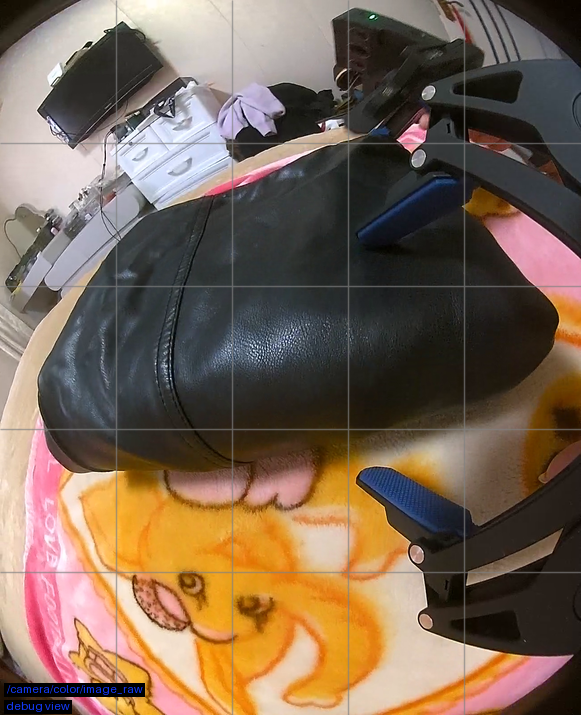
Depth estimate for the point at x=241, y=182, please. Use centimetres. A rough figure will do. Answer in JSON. {"estimate_cm": 40}
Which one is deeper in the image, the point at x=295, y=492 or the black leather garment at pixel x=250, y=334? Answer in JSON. {"estimate": "point at x=295, y=492"}
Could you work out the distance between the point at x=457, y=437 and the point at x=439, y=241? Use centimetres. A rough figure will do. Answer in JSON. {"estimate_cm": 10}
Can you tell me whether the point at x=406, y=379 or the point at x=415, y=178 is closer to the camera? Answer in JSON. {"estimate": "point at x=415, y=178"}
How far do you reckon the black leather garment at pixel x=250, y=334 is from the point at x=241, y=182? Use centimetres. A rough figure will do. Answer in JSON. {"estimate_cm": 42}
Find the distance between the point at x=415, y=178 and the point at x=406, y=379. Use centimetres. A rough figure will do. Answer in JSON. {"estimate_cm": 7}
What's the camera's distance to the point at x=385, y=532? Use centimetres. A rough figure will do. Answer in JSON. {"estimate_cm": 11}
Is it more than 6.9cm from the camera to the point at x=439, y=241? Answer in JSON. {"estimate": true}
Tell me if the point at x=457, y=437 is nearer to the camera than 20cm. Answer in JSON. {"estimate": true}
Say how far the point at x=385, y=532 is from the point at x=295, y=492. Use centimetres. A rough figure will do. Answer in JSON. {"estimate_cm": 6}
